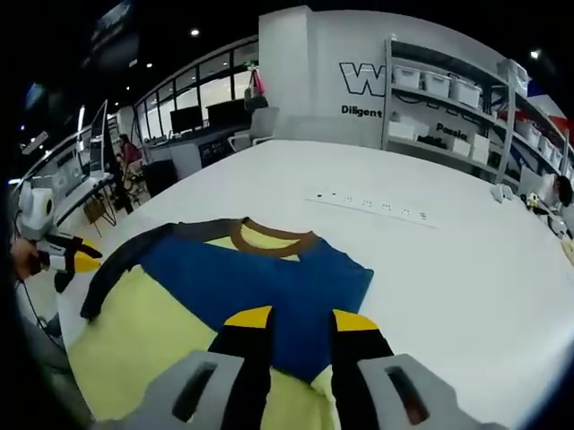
Input: what depth is the surface at (249,305) at
Use mm.
Output: 188
Input: Work out how far the surface at (220,164) is from the camera's viewpoint. Use mm.
Output: 654
Input: How far does the surface at (221,215) lie from the point of view of this shot? Use mm.
Output: 351
Input: Which of the two, the surface at (183,138) or the surface at (203,92), is further from the camera?
Output: surface at (203,92)
Input: Length of the straight line joining the surface at (175,298) and the surface at (249,305)? Use mm.
Output: 103
Input: Is the surface at (205,157) nearer to the point the photo was taken from than the surface at (175,298)? Return a boolean.
Output: False
Input: What's the distance between the surface at (203,92) and the surface at (205,157)? Use mm.
Output: 2574
Input: Quick check: how far is the surface at (221,215) from the surface at (220,164)? Use mm.
Output: 396
